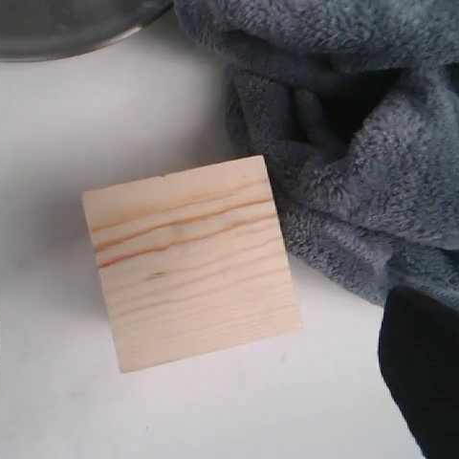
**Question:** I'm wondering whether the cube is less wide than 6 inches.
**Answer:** Yes

